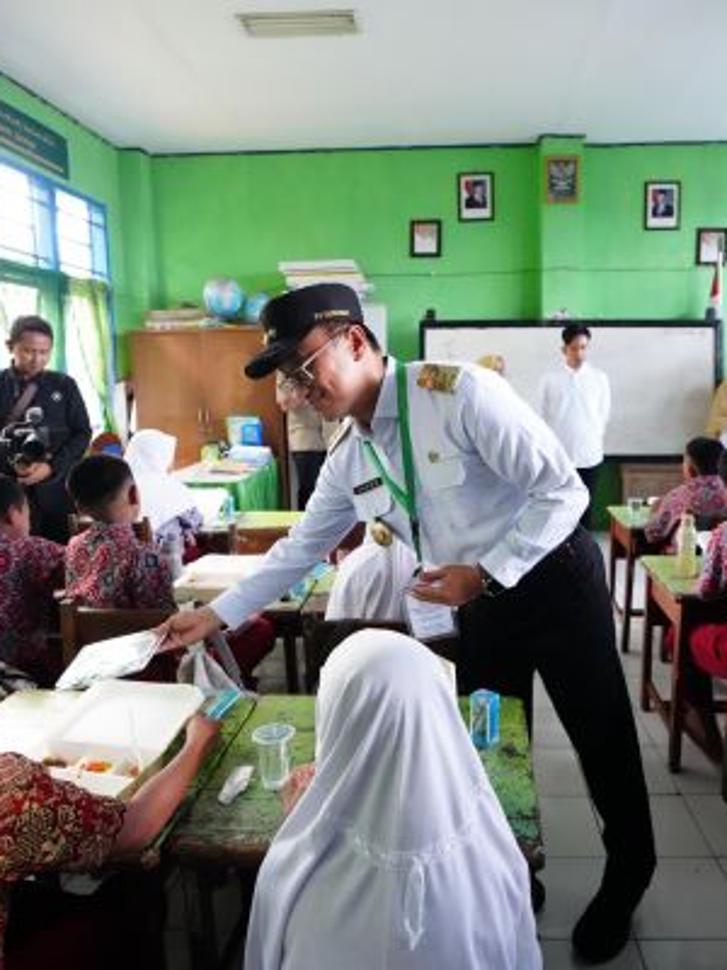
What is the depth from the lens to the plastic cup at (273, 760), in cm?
131.7
